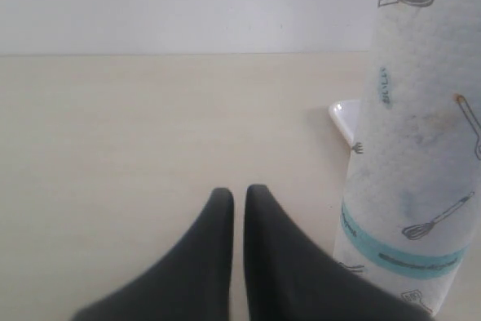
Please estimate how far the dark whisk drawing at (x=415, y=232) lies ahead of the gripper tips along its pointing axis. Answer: 9.3 cm
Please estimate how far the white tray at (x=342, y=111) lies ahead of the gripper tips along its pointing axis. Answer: 38.0 cm
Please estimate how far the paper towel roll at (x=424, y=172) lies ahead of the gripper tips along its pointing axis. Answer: 8.4 cm
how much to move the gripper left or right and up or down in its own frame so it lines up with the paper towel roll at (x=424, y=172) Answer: right by 9.3 cm / down by 2.3 cm
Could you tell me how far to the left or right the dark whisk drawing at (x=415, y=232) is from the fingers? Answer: right by 9.8 cm
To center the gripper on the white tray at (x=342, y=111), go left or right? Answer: right
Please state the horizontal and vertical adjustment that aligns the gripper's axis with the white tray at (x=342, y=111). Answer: right by 12.9 cm / down by 8.8 cm
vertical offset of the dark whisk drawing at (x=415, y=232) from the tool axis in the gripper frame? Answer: down by 6.4 cm
